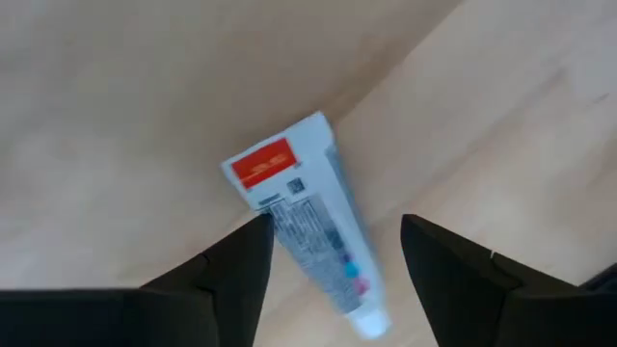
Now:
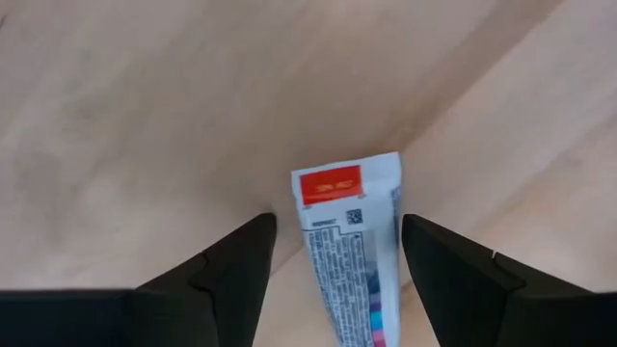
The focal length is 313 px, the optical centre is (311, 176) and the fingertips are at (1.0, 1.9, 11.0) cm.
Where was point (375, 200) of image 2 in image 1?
[311, 164]
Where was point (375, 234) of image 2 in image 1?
[322, 196]
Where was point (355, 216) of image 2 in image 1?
[296, 185]
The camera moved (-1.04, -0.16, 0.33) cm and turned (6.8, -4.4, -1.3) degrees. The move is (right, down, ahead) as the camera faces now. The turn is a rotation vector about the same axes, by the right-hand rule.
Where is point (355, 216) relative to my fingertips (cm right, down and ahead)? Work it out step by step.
In image 1: (296, 185)
Lens distortion: small
Without the rotation = (296, 185) rotated by (-6.8, 4.4, 1.3) degrees = (319, 222)
Shift in x = 319 - 355 = -36 px
Pixels from centre = 319 - 311 = 8 px
Depth = (focal length · move right - pixels from centre · move ahead) / shift = (313 · (-1.04) - 8 · 0.33) / (-36) = (-325.52 - 2.64) / (-36) = -328.16 / (-36) = 9.1 cm
Right of the camera = (x - centre x) · depth / focal length = (355 - 311) · 9.1 / 313 = 1.3 cm
Down from the camera = (y - centre y) · depth / focal length = (216 - 176) · 9.1 / 313 = 1.2 cm
Offset = (right, down, depth) - fingertips = (1.3, 1.2, 9.1) - (1.0, 1.9, 11.0) = (0.3, -0.7, -1.9) cm
Would the fingertips close on that exact spot? maybe
